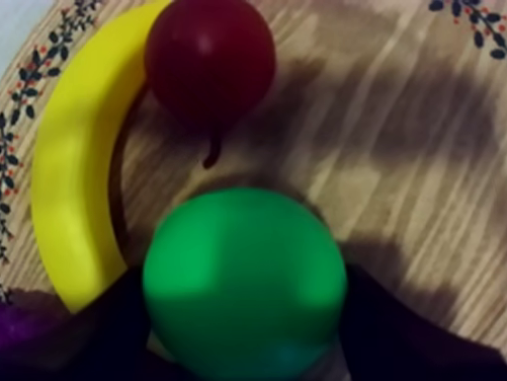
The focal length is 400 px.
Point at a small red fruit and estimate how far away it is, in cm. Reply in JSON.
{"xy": [209, 62], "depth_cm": 12.0}
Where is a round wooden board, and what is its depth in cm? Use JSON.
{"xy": [413, 122], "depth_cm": 14.7}
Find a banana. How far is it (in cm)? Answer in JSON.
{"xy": [70, 162], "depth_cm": 13.1}
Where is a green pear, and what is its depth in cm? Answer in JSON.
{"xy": [245, 280], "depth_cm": 10.2}
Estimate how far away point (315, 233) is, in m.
0.111
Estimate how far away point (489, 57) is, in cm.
13.8
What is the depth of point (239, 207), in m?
0.110
